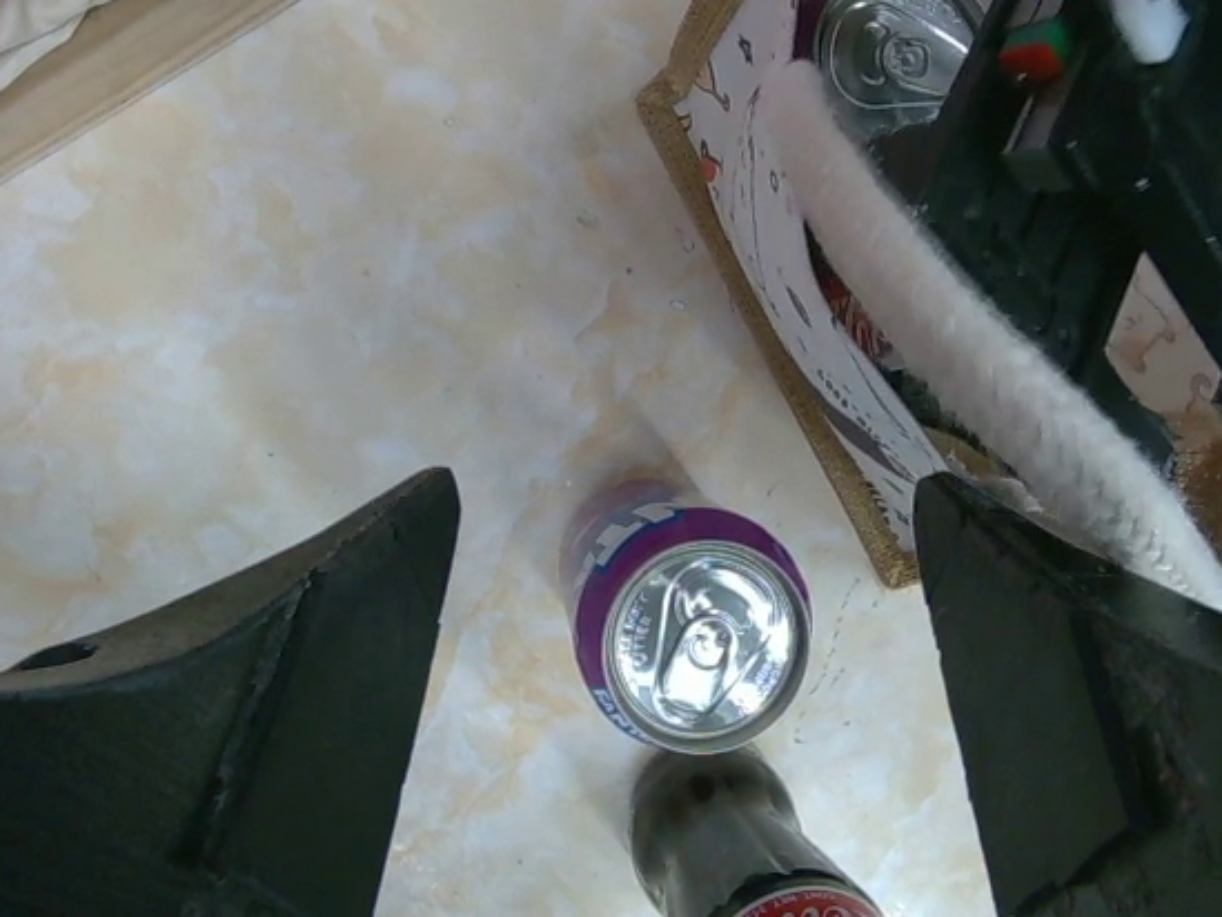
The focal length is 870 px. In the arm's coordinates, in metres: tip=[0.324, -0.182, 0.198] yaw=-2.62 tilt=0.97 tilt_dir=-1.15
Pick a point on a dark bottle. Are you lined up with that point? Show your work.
Dark bottle: pixel (722, 849)
Where the gripper would land if lowered vertically: (617, 477)
Gap right in the picture ≈ 0.027 m
Gap up in the picture ≈ -0.108 m
Picture right, in the arm's axes = (cos(yaw), sin(yaw)) = (cos(-2.62), sin(-2.62)) = (-0.867, -0.498)
Picture up, in the arm's axes = (-sin(yaw), cos(yaw)) = (0.498, -0.867)
Move = gap right × picture right + gap up × picture up = 0.027 × (-0.867, -0.498) + (-0.108) × (0.498, -0.867) = (-0.077, 0.080) m
Target = tip + move = (0.324, -0.182) + (-0.077, 0.080) = (0.247, -0.102) m
Length of the move = √((-0.077)² + 0.080²) = 0.111 m
Lined up (within 0.02 m)? 0.111 ≥ 0.02, so no
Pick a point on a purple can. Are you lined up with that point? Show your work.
Purple can: pixel (686, 599)
Where the gripper would land if lowered vertically: (617, 477)
Gap right in the picture ≈ 0.010 m
Gap up in the picture ≈ -0.028 m
Picture right, in the arm's axes = (cos(yaw), sin(yaw)) = (cos(-2.62), sin(-2.62)) = (-0.867, -0.498)
Picture up, in the arm's axes = (-sin(yaw), cos(yaw)) = (0.498, -0.867)
Move = gap right × picture right + gap up × picture up = 0.010 × (-0.867, -0.498) + (-0.028) × (0.498, -0.867) = (-0.023, 0.019) m
Target = tip + move = (0.324, -0.182) + (-0.023, 0.019) = (0.301, -0.163) m
Length of the move = √((-0.023)² + 0.019²) = 0.030 m
Lined up (within 0.02 m)? 0.030 ≥ 0.02, so no
